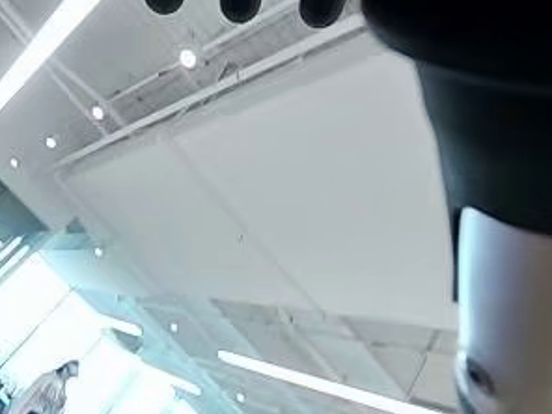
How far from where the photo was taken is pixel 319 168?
2158 millimetres

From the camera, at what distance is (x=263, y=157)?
7.401 ft

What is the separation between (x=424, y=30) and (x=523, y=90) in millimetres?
12

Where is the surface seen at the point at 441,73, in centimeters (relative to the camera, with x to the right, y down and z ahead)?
(1.8, -1.5, 6.5)

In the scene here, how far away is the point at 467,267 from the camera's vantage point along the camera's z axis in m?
0.082

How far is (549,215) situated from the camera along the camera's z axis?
0.218 feet

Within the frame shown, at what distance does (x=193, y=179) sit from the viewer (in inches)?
101.90

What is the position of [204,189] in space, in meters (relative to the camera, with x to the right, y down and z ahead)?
(-0.323, -0.081, 2.592)

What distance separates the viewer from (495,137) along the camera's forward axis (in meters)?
0.064

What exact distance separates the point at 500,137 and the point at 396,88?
1.772m

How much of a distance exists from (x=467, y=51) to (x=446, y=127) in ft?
0.045

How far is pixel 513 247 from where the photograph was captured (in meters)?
0.072

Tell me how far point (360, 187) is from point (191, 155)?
763 mm

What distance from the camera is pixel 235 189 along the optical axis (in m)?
2.478

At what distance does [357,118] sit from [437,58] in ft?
6.200

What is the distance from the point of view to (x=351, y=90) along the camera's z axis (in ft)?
6.078

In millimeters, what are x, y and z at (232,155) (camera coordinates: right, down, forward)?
(-177, -210, 2340)
